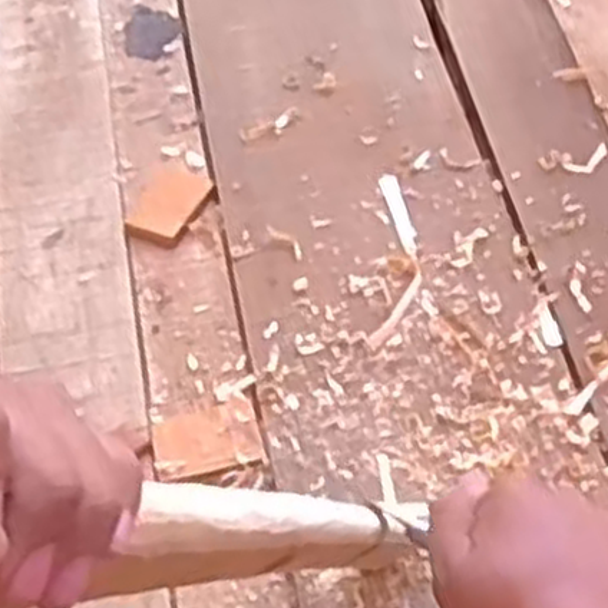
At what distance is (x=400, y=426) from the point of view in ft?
2.138

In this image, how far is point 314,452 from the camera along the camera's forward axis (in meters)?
0.642

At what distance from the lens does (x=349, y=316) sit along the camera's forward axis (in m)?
0.702

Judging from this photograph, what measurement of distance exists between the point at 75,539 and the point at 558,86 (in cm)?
67.7

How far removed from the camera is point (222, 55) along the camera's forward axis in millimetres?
862

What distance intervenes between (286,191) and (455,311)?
0.154 metres

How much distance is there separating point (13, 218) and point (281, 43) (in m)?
0.252

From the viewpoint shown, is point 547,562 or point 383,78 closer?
point 547,562

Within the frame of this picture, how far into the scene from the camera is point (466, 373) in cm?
67.2

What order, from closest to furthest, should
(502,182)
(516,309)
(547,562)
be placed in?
(547,562) < (516,309) < (502,182)

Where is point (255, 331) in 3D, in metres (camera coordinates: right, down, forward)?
(-0.029, 0.018, 0.703)

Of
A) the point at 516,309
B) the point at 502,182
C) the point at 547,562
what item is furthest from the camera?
the point at 502,182

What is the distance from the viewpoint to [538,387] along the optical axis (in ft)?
2.175

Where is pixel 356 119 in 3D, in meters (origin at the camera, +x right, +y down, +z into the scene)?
(0.040, -0.137, 0.813)

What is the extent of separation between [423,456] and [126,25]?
1.478 feet

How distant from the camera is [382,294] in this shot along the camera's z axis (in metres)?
0.712

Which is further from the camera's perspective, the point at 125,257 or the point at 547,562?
the point at 125,257

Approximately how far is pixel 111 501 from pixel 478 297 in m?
0.490

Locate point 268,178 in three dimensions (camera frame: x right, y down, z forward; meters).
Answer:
(-0.023, -0.088, 0.777)

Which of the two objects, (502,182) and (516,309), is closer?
(516,309)

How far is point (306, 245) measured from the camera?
73.9 centimetres

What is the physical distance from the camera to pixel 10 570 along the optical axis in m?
0.223

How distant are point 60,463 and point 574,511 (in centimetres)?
28.1
